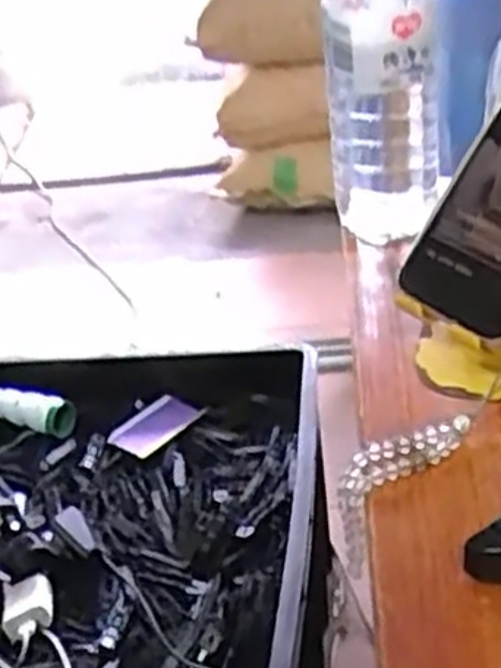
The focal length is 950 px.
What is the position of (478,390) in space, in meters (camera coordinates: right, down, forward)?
(0.115, 0.028, 0.472)

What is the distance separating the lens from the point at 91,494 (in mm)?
981

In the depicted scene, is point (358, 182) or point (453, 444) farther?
point (358, 182)

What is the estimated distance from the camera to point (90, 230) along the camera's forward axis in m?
2.312

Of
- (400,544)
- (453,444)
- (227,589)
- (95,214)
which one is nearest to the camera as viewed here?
(400,544)

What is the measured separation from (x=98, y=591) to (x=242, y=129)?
4.768ft

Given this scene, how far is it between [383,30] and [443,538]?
12.36 inches

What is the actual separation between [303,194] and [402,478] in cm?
166.8

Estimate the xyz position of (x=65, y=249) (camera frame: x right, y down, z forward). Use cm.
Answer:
(-41.3, -18.7, 214.1)

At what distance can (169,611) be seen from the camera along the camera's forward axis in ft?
2.706

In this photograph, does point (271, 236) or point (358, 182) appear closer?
point (358, 182)

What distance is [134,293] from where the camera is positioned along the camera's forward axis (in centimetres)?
198.3

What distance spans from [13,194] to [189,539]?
5.525ft

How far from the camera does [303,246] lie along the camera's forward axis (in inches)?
74.57

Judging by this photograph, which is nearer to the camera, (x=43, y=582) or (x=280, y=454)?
(x=43, y=582)

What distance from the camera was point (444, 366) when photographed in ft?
1.611

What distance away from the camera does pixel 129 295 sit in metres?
1.978

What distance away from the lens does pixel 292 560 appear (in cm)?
84.5

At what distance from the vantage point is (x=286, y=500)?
3.014 feet

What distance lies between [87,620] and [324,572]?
0.390m

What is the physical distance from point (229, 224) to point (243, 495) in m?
1.276

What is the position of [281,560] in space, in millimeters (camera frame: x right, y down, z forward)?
(28, 203, 841)

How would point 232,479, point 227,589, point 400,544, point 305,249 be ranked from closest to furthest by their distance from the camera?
point 400,544, point 227,589, point 232,479, point 305,249
